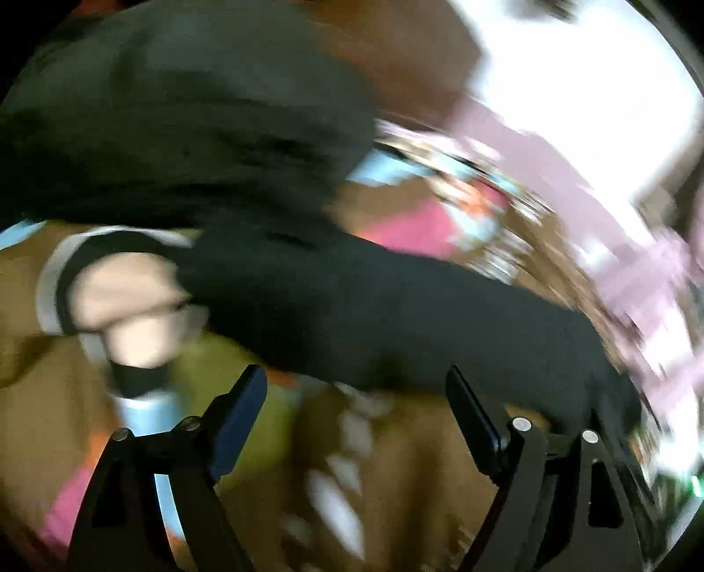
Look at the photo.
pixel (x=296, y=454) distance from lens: 135 mm
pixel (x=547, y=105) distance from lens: 680 mm
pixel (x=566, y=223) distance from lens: 860 mm
